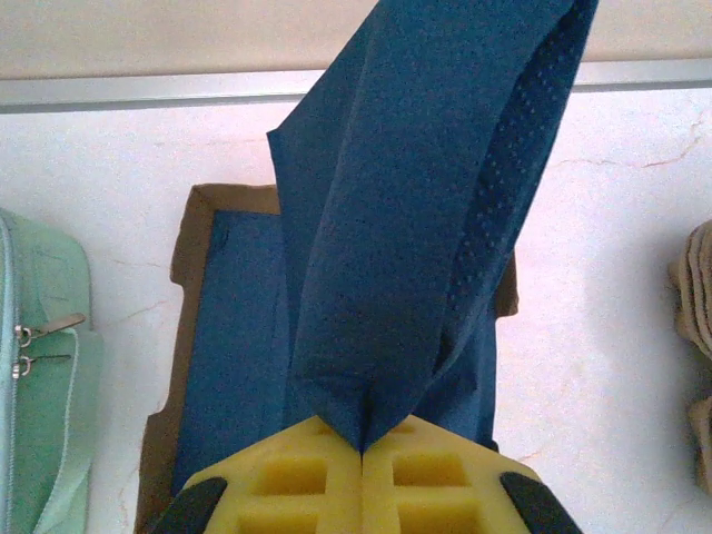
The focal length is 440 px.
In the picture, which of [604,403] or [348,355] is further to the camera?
[604,403]

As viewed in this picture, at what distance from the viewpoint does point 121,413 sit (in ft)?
0.984

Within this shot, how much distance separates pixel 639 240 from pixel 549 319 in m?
0.101

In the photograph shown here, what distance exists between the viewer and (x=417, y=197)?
0.225 feet

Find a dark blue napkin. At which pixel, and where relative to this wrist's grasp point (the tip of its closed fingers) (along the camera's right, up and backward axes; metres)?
[423, 223], offset (0.009, 0.042, 0.025)

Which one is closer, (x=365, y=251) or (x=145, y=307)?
(x=365, y=251)

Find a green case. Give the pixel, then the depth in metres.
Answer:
(39, 368), 0.236 metres

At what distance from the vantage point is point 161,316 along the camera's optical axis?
312mm

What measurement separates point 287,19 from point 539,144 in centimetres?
30.6

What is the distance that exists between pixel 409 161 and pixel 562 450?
1.050ft

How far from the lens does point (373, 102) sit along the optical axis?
0.231 feet

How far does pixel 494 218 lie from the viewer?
0.071 metres

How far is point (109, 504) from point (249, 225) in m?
0.210

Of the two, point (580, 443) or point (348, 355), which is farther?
point (580, 443)

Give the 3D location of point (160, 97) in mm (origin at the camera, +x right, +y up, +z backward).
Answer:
(-158, 136, -350)

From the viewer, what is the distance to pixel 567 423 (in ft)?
1.042

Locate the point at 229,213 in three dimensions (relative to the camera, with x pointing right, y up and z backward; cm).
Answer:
(-9.2, 3.9, -31.7)

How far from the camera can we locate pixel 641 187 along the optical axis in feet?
1.157

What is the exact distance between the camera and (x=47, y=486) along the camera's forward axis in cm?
23.7
